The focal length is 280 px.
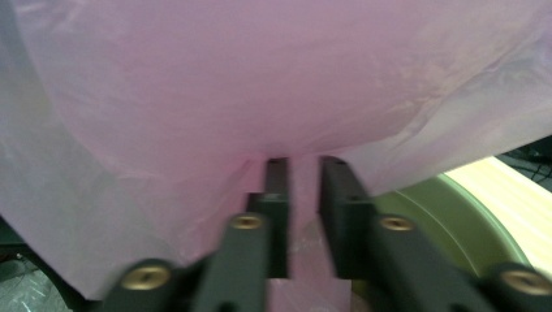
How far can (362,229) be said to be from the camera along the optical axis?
0.239 feet

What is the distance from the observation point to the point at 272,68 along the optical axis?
3.91 inches

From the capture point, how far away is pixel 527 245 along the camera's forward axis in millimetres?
357

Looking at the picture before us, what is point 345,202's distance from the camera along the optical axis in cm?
7.3

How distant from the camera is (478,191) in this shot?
432mm

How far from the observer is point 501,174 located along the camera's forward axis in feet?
1.49

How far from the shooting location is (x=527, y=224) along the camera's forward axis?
38.1cm
